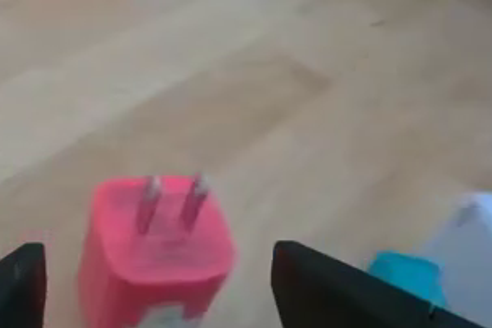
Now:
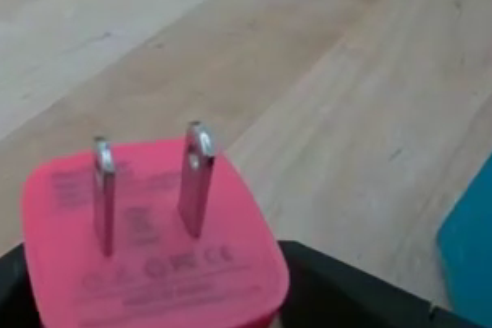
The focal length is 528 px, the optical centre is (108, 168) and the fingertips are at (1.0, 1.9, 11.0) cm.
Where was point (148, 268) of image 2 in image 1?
[162, 245]
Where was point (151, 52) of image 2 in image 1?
[154, 108]
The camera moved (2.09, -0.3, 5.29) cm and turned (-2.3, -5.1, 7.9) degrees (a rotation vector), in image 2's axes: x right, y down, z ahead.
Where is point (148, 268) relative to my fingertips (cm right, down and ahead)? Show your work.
Match in image 1: (162, 245)
Lens distortion: small
Corrected for the turn = (162, 245) rotated by (2.3, 5.1, -7.9) degrees = (218, 213)
Parallax in x = 218 − 148 = 70 px
Pixels from centre = 218 − 108 = 110 px
Depth = (focal length × move right − pixels from centre × move ahead) / parallax = (528 × 2.09 − 110 × 5.29) / 70 = (1103.52 − 581.9) / 70 = 521.62 / 70 = 7.5 cm
Right of the camera = (x − centre x) × depth / focal length = (148 − 108) × 7.5 / 528 = 0.6 cm
Down from the camera = (y − centre y) × depth / focal length = (268 − 168) × 7.5 / 528 = 1.4 cm
From the fingertips = (right, down, depth) − fingertips = (0.6, 1.4, 7.5) − (1.0, 1.9, 11.0) = (-0.4, -0.5, -3.5) cm
Would the fingertips close on that exact spot? maybe
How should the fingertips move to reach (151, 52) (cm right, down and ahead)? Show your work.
Match in image 1: (154, 108)
Lens distortion: small
Corrected for the turn = (154, 108) rotated by (2.3, 5.1, -7.9) degrees = (192, 77)
Parallax in x = 192 − 151 = 41 px
Pixels from centre = 192 − 108 = 84 px
Depth = (focal length × move right − pixels from centre × move ahead) / parallax = (528 × 2.09 − 84 × 5.29) / 41 = (1103.52 − 444.36) / 41 = 659.16 / 41 = 16.1 cm
Right of the camera = (x − centre x) × depth / focal length = (151 − 108) × 16.1 / 528 = 1.3 cm
Down from the camera = (y − centre y) × depth / focal length = (52 − 168) × 16.1 / 528 = -3.5 cm
From the fingertips = (right, down, depth) − fingertips = (1.3, -3.5, 16.1) − (1.0, 1.9, 11.0) = (0.3, -5.4, 5.1) cm
Would the fingertips close on that exact spot? no
